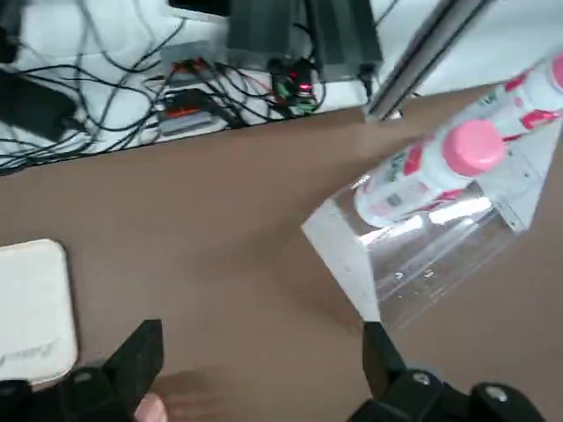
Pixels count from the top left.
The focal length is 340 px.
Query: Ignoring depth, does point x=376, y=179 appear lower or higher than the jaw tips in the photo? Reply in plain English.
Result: Point x=376, y=179 is higher in the photo.
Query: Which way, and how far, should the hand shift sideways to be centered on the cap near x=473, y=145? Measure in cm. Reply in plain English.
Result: Measured sideways from the fingers, the position of the cap near x=473, y=145 is 14 cm right.
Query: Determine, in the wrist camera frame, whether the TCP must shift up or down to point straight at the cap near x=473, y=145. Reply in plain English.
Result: To face the cap near x=473, y=145 head-on, the arm should shift in its camera frame up.
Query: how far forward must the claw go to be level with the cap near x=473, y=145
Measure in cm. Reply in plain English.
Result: Along the gripper's pointing direction, the cap near x=473, y=145 lies ahead of the fingertips by 10 cm.
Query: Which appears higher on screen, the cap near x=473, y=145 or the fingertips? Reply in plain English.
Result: In the picture, the cap near x=473, y=145 appears higher than the fingertips.
